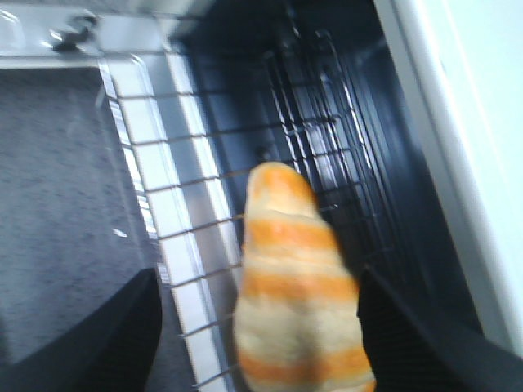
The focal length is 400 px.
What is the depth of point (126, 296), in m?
0.10
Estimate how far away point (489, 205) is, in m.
0.12
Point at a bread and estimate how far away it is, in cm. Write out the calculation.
Pixel: (297, 324)
Edge pixels: (241, 289), (347, 271)
Apparent span = √((347 − 241)² + (289 − 271)²) = 108 px
Actual span ≈ 5.1 cm
Distance = focal length × actual span / apparent span = 400 × 5.1 / 108 = 18.9 cm
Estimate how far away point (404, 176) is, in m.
0.31
